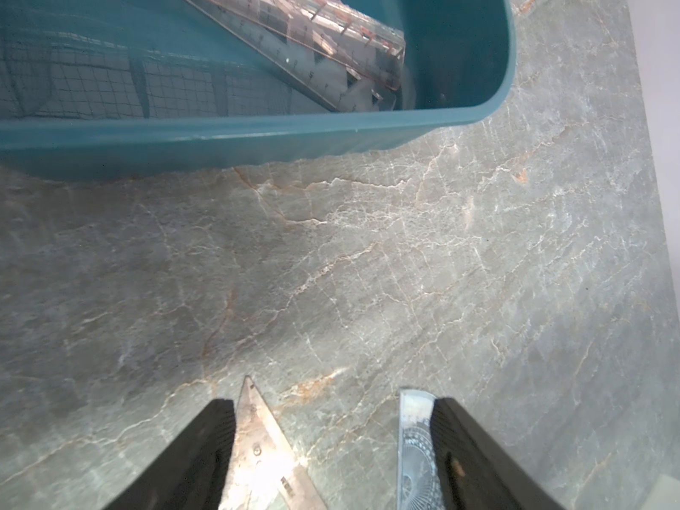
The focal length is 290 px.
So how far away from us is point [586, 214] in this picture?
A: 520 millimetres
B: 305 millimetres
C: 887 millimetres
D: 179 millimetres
B
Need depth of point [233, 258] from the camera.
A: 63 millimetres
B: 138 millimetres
B
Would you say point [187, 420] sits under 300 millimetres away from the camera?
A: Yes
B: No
A
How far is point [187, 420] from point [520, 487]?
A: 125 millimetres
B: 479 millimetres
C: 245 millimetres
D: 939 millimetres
A
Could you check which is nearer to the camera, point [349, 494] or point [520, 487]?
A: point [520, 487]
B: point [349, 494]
A
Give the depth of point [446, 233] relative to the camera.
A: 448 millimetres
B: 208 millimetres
B
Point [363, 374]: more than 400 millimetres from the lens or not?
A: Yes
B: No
B
